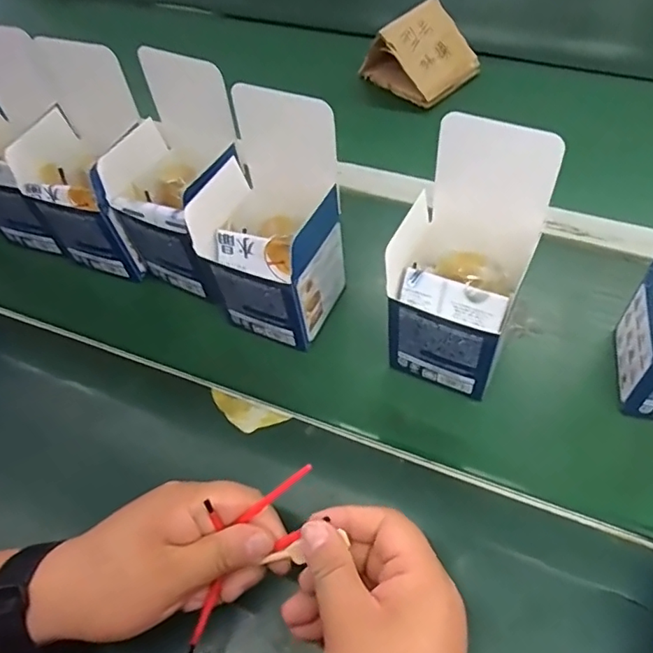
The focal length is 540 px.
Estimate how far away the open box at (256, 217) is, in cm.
42.3
